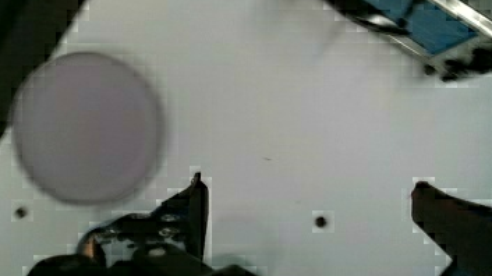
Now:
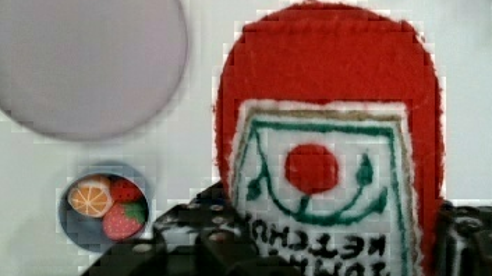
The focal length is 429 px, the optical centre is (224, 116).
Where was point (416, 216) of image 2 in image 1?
moved
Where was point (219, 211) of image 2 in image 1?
on the gripper
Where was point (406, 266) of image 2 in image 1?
moved
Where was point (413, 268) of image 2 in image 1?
moved
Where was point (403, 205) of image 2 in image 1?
moved
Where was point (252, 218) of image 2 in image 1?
moved
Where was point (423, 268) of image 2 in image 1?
moved
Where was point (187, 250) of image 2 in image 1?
on the gripper
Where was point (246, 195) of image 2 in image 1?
moved
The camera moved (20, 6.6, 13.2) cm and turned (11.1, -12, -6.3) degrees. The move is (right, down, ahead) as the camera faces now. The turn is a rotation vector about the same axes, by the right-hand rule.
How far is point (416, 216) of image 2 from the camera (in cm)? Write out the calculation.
Same point in image 1: it moved, so can't triangulate
Estimated depth ≈ 11.4 cm
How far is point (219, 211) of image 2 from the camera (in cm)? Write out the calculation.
Same point in image 1: it moves with the camera, so can't triangulate
Estimated depth ≈ 12.7 cm
